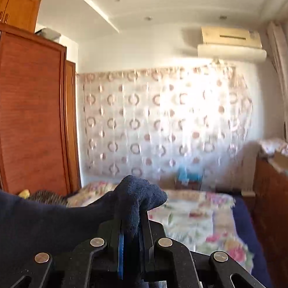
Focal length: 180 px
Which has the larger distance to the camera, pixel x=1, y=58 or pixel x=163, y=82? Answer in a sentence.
Given pixel x=1, y=58 and pixel x=163, y=82, the farther one from the lens is pixel x=163, y=82.

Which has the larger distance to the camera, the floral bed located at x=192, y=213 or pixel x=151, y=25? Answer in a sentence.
Given the floral bed located at x=192, y=213 and pixel x=151, y=25, the farther one from the lens is pixel x=151, y=25.

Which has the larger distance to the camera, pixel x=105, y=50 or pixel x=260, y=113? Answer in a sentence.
Given pixel x=105, y=50 and pixel x=260, y=113, the farther one from the lens is pixel x=105, y=50.

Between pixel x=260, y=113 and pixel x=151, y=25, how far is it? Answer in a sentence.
distance from pixel x=151, y=25 to pixel x=260, y=113 is roughly 1.92 m

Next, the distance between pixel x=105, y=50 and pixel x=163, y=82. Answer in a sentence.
distance from pixel x=105, y=50 to pixel x=163, y=82 is roughly 1.00 m

